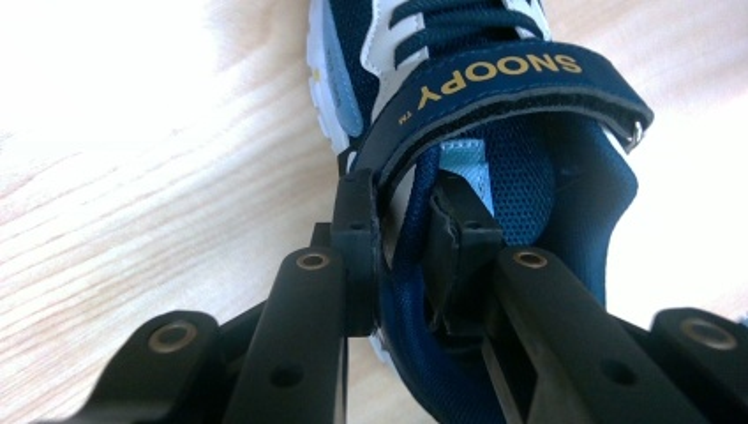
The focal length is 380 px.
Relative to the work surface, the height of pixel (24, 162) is 0mm.
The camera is 183mm above the work surface.
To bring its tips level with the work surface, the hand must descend 77mm.
